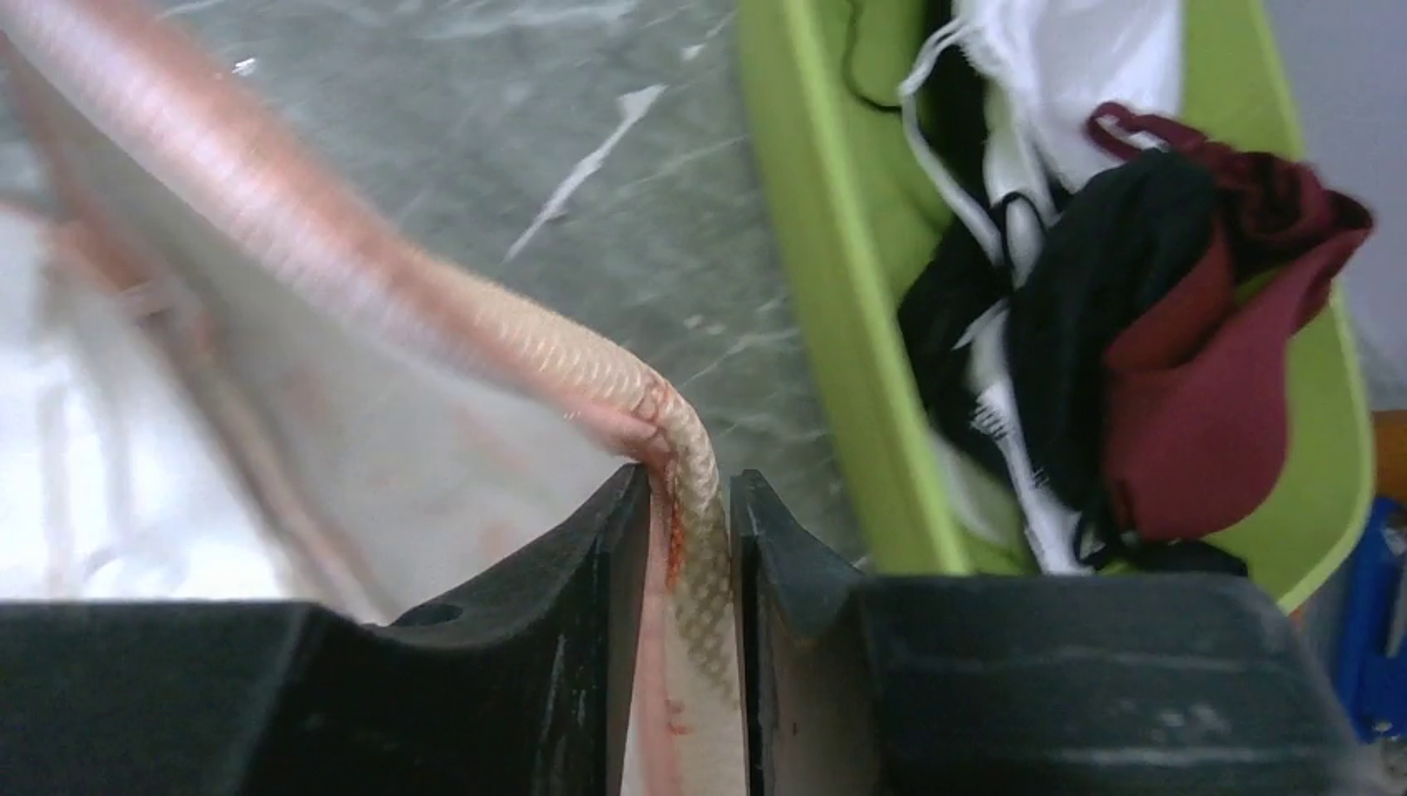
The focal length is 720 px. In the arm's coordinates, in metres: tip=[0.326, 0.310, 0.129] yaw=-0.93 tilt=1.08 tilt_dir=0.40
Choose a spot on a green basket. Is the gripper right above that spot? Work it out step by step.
Green basket: at (851, 198)
Going straight down, the gripper lands at: (688, 484)
Offset right in the image ≈ 0.072 m
Offset up in the image ≈ 0.093 m
Image right, in the arm's axes = (cos(yaw), sin(yaw)) = (cos(-0.93), sin(-0.93)) = (0.598, -0.802)
Image up, in the arm's axes = (-sin(yaw), cos(yaw)) = (0.802, 0.598)
Move = offset right × image right + offset up × image up = 0.072 × (0.598, -0.802) + 0.093 × (0.802, 0.598) = (0.118, -0.002) m
Target = tip + move = (0.326, 0.310) + (0.118, -0.002) = (0.444, 0.308) m
Distance to move = √(0.118² + (-0.002)²) = 0.118 m
Lined up (within 0.02 m)? 0.118 ≥ 0.02, so no
